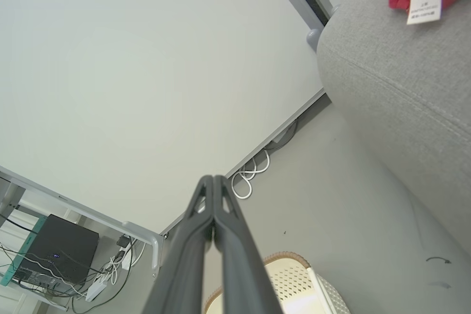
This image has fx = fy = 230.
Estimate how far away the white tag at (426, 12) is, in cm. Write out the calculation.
True size: about 2.4 cm
Edge pixels: (409, 12), (440, 12)
Apparent size = 440 - 409 = 31 px
Depth = focal length * true size / apparent size = 230 * 2.4 / 31 = 17.8 cm
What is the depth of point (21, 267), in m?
1.433
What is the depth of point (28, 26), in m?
0.548
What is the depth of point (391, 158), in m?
0.292
